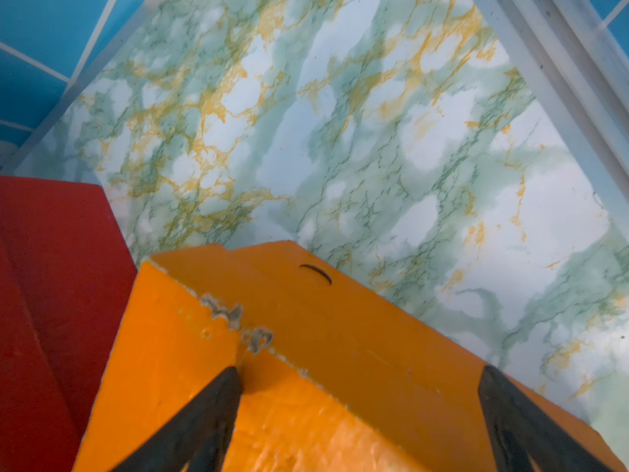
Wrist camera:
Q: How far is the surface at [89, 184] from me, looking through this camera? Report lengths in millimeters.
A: 280 mm
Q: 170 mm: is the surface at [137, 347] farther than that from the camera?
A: No
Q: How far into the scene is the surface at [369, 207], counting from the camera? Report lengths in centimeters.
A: 19.2 cm
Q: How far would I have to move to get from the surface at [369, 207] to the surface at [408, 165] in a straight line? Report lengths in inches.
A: 1.5 in
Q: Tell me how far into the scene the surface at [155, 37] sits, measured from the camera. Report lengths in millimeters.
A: 254 mm
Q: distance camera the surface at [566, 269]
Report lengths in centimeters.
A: 14.7 cm
